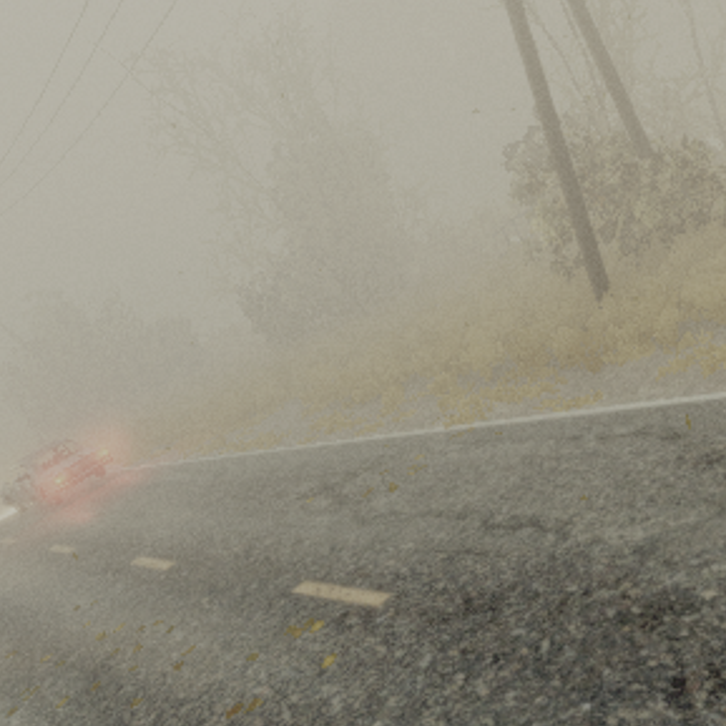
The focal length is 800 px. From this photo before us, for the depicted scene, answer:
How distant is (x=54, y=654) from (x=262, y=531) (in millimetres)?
2908

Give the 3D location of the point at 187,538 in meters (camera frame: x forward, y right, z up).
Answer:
(11.69, -2.56, -2.62)

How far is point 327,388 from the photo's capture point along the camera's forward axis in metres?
17.8

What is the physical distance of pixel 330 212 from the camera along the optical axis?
27.9 m

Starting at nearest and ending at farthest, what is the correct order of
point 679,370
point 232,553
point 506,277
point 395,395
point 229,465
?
point 679,370 → point 232,553 → point 395,395 → point 229,465 → point 506,277

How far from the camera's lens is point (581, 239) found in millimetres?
13228

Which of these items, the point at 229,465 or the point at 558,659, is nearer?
the point at 558,659

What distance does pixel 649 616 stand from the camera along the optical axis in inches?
184

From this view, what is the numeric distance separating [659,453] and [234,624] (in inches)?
171

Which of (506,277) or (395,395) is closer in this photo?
(395,395)

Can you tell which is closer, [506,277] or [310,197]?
[506,277]

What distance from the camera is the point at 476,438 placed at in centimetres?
993

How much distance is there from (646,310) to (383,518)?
193 inches

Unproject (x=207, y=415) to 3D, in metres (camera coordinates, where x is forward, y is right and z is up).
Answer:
(23.00, -4.37, -1.61)

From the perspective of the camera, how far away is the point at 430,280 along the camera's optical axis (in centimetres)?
2858

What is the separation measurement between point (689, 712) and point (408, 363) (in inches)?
568

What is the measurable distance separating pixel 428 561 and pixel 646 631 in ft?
8.74

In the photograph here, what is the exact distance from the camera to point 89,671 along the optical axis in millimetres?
8541

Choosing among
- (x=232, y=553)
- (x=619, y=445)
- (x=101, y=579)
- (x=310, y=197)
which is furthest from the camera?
(x=310, y=197)

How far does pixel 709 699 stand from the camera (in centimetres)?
381

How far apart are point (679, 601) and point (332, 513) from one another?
541cm

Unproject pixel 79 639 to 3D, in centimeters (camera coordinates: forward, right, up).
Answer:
(974, -348, -343)
